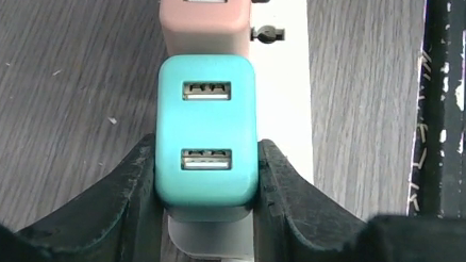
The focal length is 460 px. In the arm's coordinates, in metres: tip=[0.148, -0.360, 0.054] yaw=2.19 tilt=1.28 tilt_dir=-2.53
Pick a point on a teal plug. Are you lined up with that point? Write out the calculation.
Teal plug: pixel (205, 146)
Where the gripper would land, going straight down: (205, 148)
Error right in the image ≈ -0.001 m
Error up in the image ≈ -0.010 m
Image right, in the arm's axes = (cos(yaw), sin(yaw)) = (cos(2.19), sin(2.19)) = (-0.580, 0.814)
Image up, in the arm's axes = (-sin(yaw), cos(yaw)) = (-0.814, -0.580)
Move = error right · image right + error up · image up = -0.001 · (-0.580, 0.814) + (-0.010) · (-0.814, -0.580) = (0.009, 0.005) m
New position = tip + move = (0.148, -0.360) + (0.009, 0.005) = (0.157, -0.355) m
Distance to move = √(0.009² + 0.005²) = 0.010 m
Lined up (within 0.02 m)? 0.010 < 0.02, so yes
